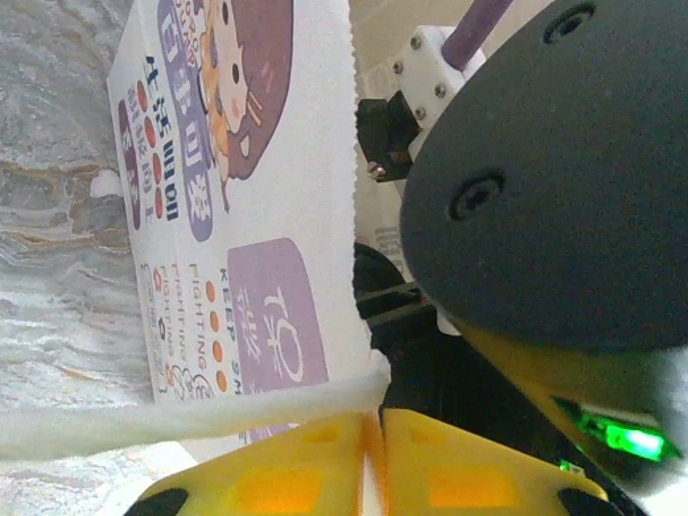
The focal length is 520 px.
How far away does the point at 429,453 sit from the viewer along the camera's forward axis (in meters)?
0.073

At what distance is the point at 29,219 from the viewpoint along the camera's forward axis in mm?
297

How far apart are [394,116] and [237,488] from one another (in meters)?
0.115

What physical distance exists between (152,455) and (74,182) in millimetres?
172

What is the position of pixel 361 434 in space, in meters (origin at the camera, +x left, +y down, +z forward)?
(-0.003, 0.028, 0.083)

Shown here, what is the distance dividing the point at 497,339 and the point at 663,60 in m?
0.030

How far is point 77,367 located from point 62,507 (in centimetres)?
7.7

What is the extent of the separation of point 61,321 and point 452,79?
26.3cm

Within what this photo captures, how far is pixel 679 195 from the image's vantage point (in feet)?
0.129

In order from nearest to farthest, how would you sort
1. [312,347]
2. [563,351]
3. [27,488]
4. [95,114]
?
1. [563,351]
2. [312,347]
3. [27,488]
4. [95,114]

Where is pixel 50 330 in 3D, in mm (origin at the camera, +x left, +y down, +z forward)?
(166, 41, 300)

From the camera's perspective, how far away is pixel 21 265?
0.964 feet

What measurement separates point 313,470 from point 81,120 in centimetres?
30.7

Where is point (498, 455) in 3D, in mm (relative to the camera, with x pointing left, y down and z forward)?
(-22, 28, 72)

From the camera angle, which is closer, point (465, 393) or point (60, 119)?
point (465, 393)

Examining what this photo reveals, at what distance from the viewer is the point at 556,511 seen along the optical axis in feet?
0.191

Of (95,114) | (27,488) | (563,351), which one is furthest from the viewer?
(95,114)

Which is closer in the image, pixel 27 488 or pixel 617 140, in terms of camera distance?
pixel 617 140

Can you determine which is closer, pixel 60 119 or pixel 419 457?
pixel 419 457

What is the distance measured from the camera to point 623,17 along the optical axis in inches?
2.10

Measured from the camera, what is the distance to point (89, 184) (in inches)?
12.33

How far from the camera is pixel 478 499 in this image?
6.6cm

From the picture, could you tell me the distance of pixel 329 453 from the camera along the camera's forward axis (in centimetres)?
7.4
